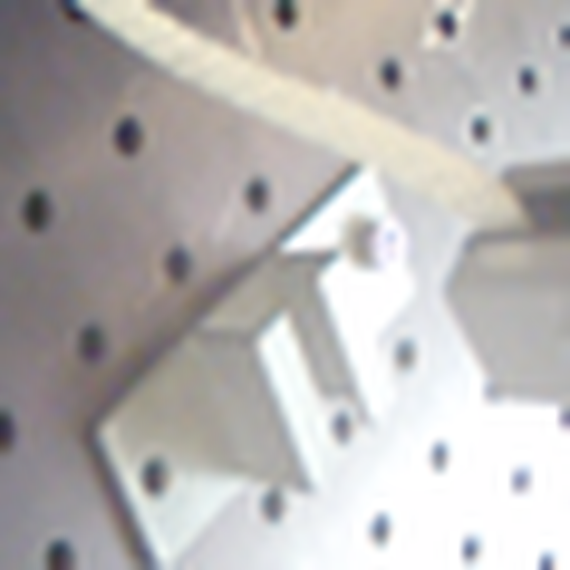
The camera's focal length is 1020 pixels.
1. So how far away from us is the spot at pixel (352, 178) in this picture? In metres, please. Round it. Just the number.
0.25
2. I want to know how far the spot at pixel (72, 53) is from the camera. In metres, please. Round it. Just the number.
0.21
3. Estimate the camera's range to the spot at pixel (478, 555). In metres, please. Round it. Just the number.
0.28
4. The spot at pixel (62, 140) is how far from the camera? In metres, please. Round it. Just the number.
0.21
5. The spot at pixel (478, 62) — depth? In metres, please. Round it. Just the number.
0.28
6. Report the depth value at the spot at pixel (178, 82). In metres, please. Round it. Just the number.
0.22
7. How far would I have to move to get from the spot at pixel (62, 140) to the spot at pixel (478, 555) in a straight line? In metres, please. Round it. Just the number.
0.15
